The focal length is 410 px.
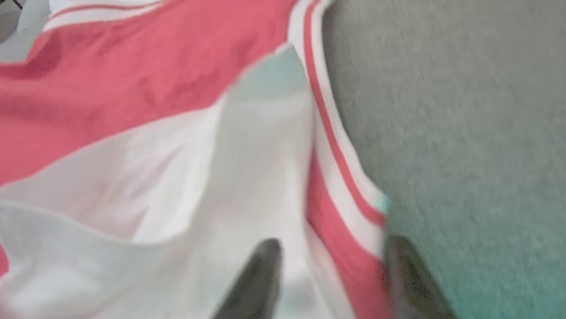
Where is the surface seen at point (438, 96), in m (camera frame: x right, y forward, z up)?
(0.055, 0.145, 0.022)

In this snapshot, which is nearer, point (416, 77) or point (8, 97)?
point (416, 77)

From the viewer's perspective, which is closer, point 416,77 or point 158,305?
point 158,305

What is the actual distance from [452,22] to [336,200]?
90mm

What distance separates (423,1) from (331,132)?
79 millimetres

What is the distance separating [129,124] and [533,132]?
16.5 cm

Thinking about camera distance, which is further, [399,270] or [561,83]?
[561,83]

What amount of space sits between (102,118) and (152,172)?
0.059 meters

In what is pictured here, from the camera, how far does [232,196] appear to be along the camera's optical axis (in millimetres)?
139

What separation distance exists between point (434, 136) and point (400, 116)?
15 millimetres

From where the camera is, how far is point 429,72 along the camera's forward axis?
0.503ft

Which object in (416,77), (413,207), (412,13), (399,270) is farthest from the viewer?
(412,13)

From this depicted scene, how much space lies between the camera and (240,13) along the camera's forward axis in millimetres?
219

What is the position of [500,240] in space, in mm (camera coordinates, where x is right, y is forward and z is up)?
(61, 108, -22)

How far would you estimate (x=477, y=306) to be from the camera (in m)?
0.101

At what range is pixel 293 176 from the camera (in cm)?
13.8

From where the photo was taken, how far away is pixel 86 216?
6.61 inches

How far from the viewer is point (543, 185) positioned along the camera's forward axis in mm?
112

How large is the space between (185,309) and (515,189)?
0.351 feet

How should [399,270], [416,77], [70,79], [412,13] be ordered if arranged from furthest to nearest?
[70,79]
[412,13]
[416,77]
[399,270]

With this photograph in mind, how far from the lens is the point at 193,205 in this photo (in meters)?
0.139

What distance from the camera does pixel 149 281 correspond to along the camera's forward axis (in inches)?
5.26

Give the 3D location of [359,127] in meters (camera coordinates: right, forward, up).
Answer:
(0.028, 0.151, 0.012)
